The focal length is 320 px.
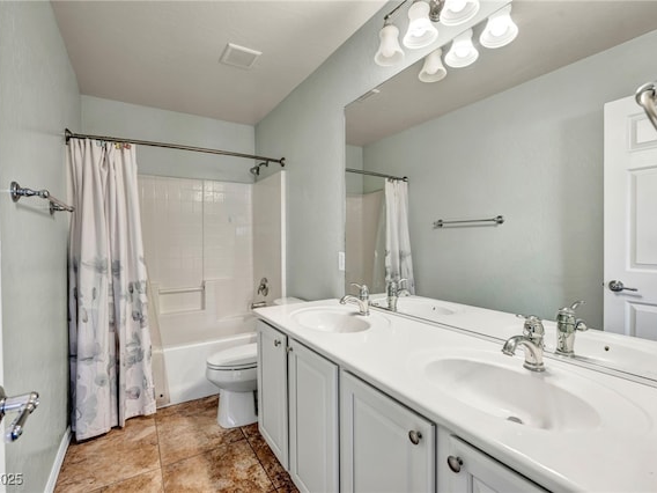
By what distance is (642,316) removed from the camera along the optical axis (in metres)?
0.87

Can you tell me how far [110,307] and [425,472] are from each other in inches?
84.6

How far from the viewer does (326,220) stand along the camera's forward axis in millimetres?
2162

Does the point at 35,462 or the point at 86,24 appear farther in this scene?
the point at 86,24

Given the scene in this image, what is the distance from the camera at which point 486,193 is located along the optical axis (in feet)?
4.08

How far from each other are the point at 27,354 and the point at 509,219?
1.85m

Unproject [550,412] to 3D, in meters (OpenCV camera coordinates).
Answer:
(0.60, 0.45, 0.87)

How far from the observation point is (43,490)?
140 cm

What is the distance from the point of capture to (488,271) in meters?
1.25

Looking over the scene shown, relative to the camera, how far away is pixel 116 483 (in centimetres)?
157

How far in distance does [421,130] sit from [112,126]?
2495 mm

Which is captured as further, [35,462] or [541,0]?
[35,462]

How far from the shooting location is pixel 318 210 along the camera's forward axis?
2244 millimetres

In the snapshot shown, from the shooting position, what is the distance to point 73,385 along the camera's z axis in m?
1.94

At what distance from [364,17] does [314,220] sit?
1.23m

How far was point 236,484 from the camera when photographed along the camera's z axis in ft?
5.08

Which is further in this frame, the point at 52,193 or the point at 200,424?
the point at 200,424

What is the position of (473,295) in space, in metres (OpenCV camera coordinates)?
(0.59, 0.20, 1.31)

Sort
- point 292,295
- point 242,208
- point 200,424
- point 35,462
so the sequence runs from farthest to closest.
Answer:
point 242,208
point 292,295
point 200,424
point 35,462

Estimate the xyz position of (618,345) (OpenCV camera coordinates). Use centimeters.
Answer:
(82, 28, 91)

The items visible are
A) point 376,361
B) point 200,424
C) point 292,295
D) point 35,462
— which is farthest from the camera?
point 292,295

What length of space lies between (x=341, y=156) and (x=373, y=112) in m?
0.32

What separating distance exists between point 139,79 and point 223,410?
2359 millimetres
